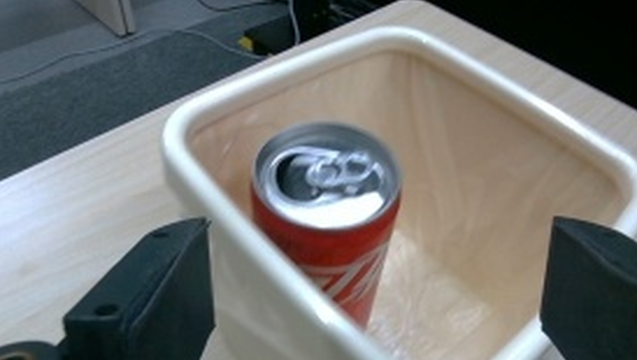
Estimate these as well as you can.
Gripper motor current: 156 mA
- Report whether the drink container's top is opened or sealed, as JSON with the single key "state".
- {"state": "opened"}
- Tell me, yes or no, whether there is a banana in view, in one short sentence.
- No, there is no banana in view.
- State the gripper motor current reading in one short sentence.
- The gripper motor current is 156 mA.
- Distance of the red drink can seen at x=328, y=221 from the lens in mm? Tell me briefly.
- Roughly 168 millimeters from the viewpoint.
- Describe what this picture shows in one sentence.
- An opened red drink can stands inside a cream-coloured bin on a light wood surface, with dark gripper fingers on either side of the view.
